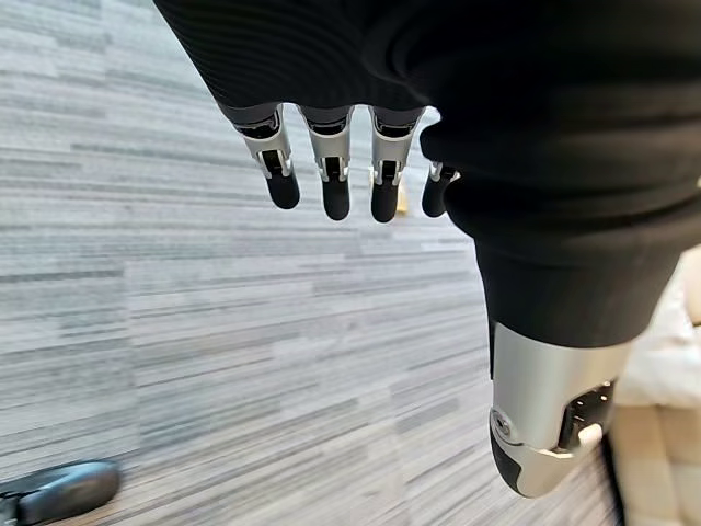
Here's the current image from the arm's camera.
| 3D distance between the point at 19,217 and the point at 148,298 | 0.195 meters |
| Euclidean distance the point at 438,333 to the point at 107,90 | 0.831 meters |
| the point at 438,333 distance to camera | 0.882 meters |
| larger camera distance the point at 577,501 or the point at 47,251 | the point at 577,501 |
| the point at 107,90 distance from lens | 0.564 meters |
